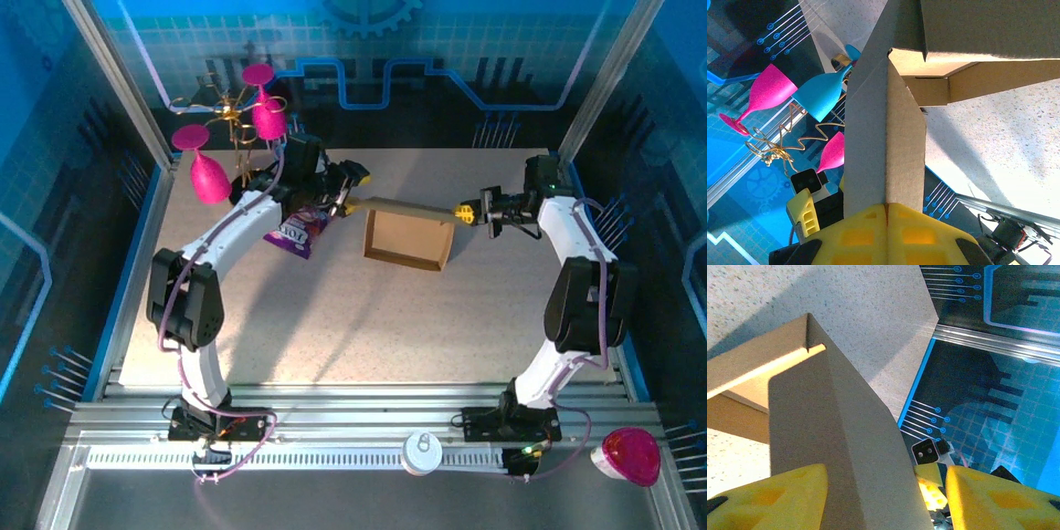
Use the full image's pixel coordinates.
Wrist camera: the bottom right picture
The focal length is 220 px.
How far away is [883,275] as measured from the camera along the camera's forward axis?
386 millimetres

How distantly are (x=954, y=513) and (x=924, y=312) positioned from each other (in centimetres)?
57.6

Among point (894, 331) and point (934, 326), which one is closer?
point (894, 331)

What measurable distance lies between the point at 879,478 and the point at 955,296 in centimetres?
53.6

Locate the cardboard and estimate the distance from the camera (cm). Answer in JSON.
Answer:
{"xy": [817, 425], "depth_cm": 13.1}

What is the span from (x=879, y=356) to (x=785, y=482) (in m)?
0.414

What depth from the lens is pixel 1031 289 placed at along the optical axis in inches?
16.74

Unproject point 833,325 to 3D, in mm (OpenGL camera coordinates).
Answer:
(-77, 109, -327)

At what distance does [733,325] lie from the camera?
216mm

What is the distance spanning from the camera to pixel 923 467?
284mm

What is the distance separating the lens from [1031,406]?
1.964 ft

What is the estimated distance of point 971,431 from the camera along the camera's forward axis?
0.651 m

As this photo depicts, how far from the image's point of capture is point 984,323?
0.606 meters

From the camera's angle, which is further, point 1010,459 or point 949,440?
point 949,440

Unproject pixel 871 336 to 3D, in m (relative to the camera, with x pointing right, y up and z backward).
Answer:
(-0.023, 0.119, -0.418)

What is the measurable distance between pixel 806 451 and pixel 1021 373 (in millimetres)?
679

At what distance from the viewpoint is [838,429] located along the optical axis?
4.92 inches

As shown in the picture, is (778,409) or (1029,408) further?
(1029,408)
